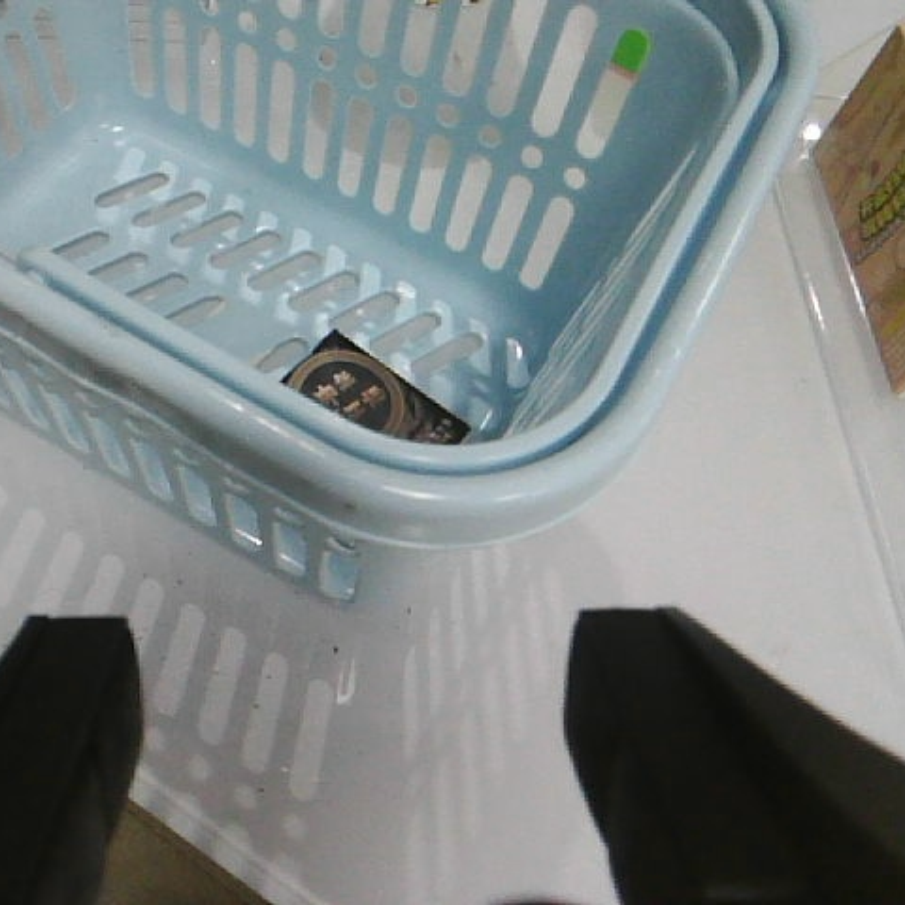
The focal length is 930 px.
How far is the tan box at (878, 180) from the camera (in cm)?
44.3
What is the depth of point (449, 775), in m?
0.345
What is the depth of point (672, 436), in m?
0.418
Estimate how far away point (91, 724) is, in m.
0.091
